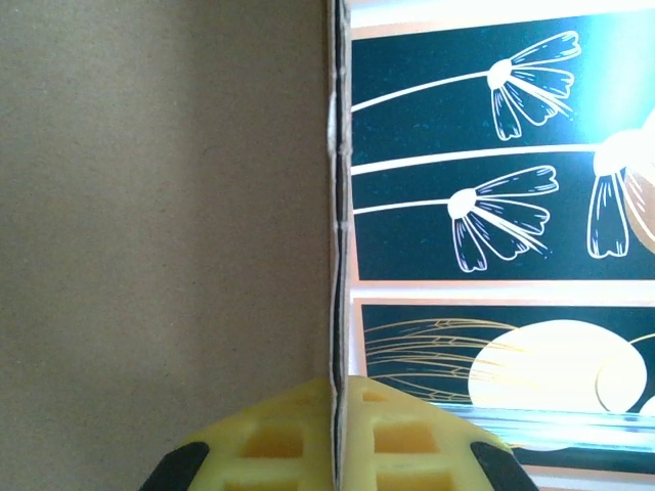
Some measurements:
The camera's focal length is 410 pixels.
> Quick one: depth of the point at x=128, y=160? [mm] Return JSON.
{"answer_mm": 113}
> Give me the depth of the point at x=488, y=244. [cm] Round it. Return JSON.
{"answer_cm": 52}
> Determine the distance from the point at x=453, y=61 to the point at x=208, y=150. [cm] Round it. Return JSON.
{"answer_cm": 39}
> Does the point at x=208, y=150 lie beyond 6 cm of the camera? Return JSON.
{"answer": true}
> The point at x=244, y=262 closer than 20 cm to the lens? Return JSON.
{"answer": true}
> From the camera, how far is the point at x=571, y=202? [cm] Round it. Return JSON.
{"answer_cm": 47}
